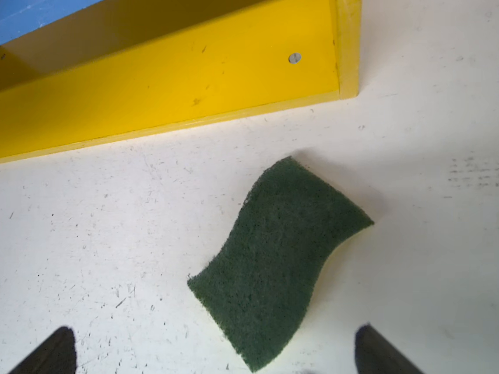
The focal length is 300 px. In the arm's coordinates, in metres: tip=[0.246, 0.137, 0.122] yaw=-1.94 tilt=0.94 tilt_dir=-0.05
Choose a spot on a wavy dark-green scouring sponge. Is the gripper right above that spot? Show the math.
Wavy dark-green scouring sponge: pixel (273, 259)
Where the gripper would land: (277, 328)
Error right in the picture ≈ 0.001 m
Error up in the picture ≈ 0.037 m
Picture right, in the arm's axes = (cos(yaw), sin(yaw)) = (cos(-1.94), sin(-1.94)) = (-0.361, -0.933)
Picture up, in the arm's axes = (-sin(yaw), cos(yaw)) = (0.933, -0.361)
Move = error right × picture right + error up × picture up = 0.001 × (-0.361, -0.933) + 0.037 × (0.933, -0.361) = (0.034, -0.014) m
New position = tip + move = (0.246, 0.137) + (0.034, -0.014) = (0.280, 0.123) m
Distance to move = √(0.034² + (-0.014)²) = 0.037 m
Lined up (within 0.02 m)? 0.037 ≥ 0.02, so no
